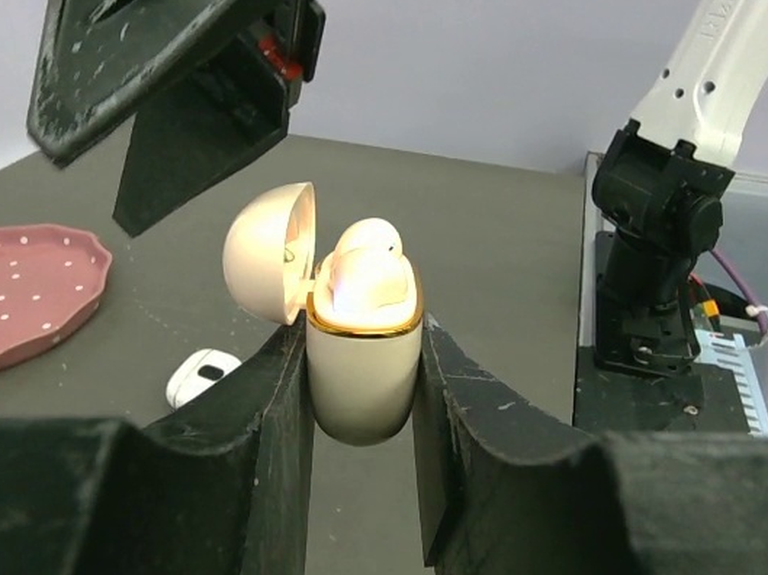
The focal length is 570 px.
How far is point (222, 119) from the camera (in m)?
0.246
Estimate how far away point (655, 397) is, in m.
0.408
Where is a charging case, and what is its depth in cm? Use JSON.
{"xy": [363, 362], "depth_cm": 10.3}
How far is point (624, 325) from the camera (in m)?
0.461
